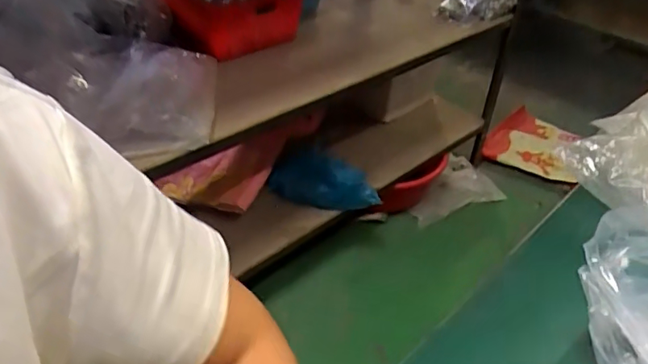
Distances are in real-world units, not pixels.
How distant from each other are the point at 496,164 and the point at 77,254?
67.47 inches

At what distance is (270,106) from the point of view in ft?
3.445

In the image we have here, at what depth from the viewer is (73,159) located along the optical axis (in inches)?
9.01

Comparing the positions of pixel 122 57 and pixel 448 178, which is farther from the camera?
pixel 448 178

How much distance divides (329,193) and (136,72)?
562mm

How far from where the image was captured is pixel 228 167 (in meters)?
1.262

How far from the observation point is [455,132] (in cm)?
166.7

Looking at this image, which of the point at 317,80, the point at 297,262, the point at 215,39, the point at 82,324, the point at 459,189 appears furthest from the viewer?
the point at 459,189

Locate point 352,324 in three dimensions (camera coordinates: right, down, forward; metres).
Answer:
(0.075, 0.373, 1.341)

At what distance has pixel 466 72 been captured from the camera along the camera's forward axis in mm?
1990

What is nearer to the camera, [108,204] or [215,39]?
[108,204]

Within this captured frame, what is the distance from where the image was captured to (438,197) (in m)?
1.692

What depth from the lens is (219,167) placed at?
128.1cm

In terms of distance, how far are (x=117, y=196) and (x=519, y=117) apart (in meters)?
1.908

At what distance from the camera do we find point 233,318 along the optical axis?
357 mm

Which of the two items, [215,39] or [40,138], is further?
[215,39]

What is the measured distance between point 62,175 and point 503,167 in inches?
67.77

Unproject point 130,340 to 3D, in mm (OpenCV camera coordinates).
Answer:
(-104, 85, 275)

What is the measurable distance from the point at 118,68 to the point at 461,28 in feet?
2.675

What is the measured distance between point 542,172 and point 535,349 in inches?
55.62

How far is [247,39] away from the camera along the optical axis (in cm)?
108.9

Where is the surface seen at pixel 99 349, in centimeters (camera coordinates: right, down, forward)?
(-11.6, 8.7, 26.5)

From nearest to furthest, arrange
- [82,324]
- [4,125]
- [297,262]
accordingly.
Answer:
[4,125]
[82,324]
[297,262]
